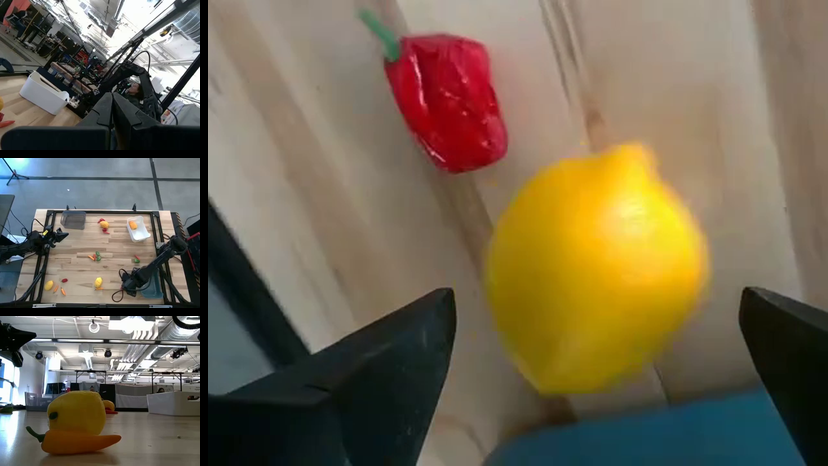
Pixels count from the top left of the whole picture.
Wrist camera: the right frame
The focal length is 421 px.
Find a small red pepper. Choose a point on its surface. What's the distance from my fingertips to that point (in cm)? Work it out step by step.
Where the fingertips would meet: pixel (607, 306), depth ≈ 10.9 cm
Small red pepper: pixel (446, 98), depth ≈ 10.4 cm
Ahead = object depth - fingertip depth = 10.4 - 10.9 = -0.5 cm
Right of the fingertips ≈ -4.0 cm
Down from the fingertips ≈ -5.2 cm
Straight-line distance = √(ahead² + right² + down²) = √((-0.5)² + (-4.0)² + (-5.2)²) = 6.6 cm
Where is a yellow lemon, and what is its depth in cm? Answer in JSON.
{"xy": [596, 264], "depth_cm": 9.7}
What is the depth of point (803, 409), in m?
0.083
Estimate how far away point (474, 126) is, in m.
0.108
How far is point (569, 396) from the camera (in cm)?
16.0
